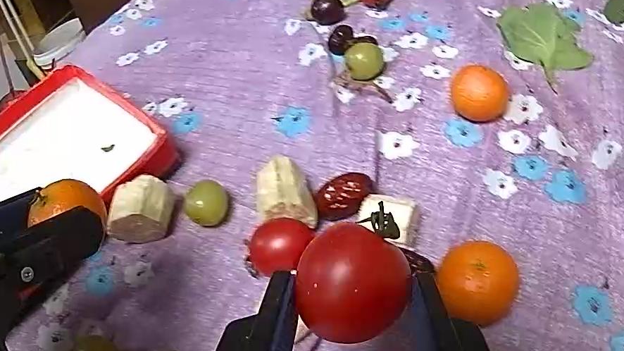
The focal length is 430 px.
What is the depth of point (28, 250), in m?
0.11
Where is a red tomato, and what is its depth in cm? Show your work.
Location: (351, 280)
Edges: (319, 335), (380, 237)
Apparent size = √((380 - 319)² + (335 - 237)²) = 115 px
Actual size ≈ 3.0 cm
Depth = focal length · actual size / apparent size = 430 · 3.0 / 115 = 11.2 cm
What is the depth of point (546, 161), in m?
0.23
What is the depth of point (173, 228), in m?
0.24
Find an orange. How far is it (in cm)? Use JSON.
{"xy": [477, 280], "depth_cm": 16.7}
